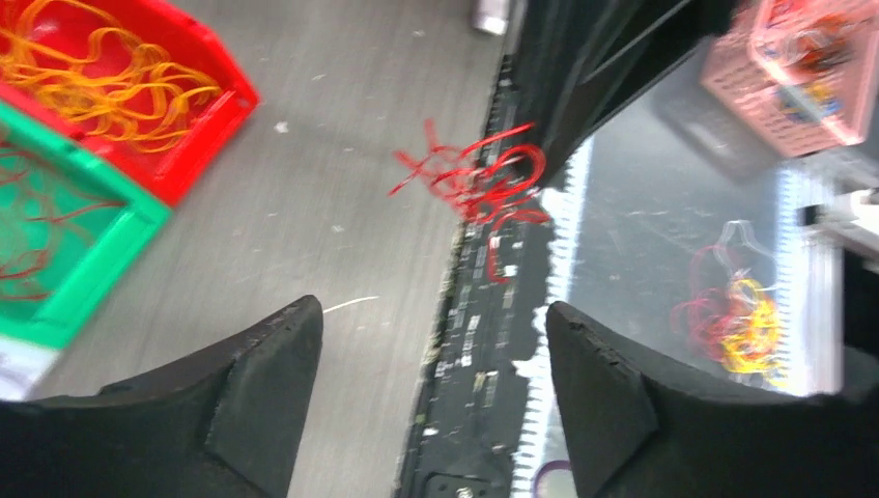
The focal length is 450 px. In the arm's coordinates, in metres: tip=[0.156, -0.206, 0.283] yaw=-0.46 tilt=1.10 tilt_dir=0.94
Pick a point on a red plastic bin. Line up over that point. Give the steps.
Red plastic bin: pixel (202, 145)
Where the gripper would land: (338, 329)
Error right in the picture ≈ -0.117 m
Error up in the picture ≈ 0.140 m
Picture right, in the arm's axes = (cos(yaw), sin(yaw)) = (cos(-0.46), sin(-0.46)) = (0.896, -0.444)
Picture up, in the arm's axes = (-sin(yaw), cos(yaw)) = (0.444, 0.896)
Move = error right × picture right + error up × picture up = -0.117 × (0.896, -0.444) + 0.140 × (0.444, 0.896) = (-0.043, 0.177) m
New position = tip + move = (0.156, -0.206) + (-0.043, 0.177) = (0.113, -0.029) m
Length of the move = √((-0.043)² + 0.177²) = 0.182 m
Lined up to begin with (within 0.02 m)? 0.182 ≥ 0.02, so no
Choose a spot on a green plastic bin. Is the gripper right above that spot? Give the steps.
Green plastic bin: pixel (114, 254)
Where the gripper would land: (338, 329)
Error right in the picture ≈ -0.166 m
Error up in the picture ≈ 0.048 m
Picture right, in the arm's axes = (cos(yaw), sin(yaw)) = (cos(-0.46), sin(-0.46)) = (0.896, -0.444)
Picture up, in the arm's axes = (-sin(yaw), cos(yaw)) = (0.444, 0.896)
Move = error right × picture right + error up × picture up = -0.166 × (0.896, -0.444) + 0.048 × (0.444, 0.896) = (-0.127, 0.117) m
New position = tip + move = (0.156, -0.206) + (-0.127, 0.117) = (0.029, -0.089) m
Length of the move = √((-0.127)² + 0.117²) = 0.173 m
Lined up (within 0.02 m)? 0.173 ≥ 0.02, so no
